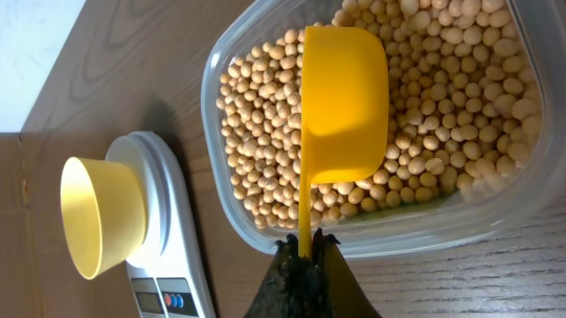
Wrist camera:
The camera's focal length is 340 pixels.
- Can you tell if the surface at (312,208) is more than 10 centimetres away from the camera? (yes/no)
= Yes.
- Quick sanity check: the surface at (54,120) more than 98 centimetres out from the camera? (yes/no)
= No.
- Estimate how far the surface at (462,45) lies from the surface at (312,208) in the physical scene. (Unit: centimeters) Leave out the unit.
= 9.3
